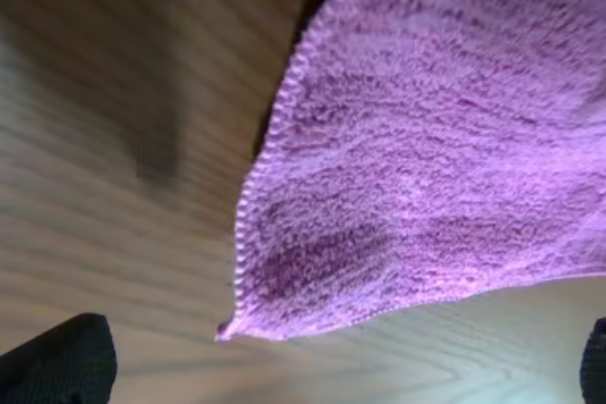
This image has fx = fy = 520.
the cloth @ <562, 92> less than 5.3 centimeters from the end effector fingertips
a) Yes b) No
b) No

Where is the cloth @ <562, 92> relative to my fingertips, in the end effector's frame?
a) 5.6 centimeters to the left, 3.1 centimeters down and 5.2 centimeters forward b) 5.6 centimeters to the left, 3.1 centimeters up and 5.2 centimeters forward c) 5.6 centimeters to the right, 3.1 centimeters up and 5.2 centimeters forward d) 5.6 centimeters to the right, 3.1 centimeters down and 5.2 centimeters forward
c) 5.6 centimeters to the right, 3.1 centimeters up and 5.2 centimeters forward

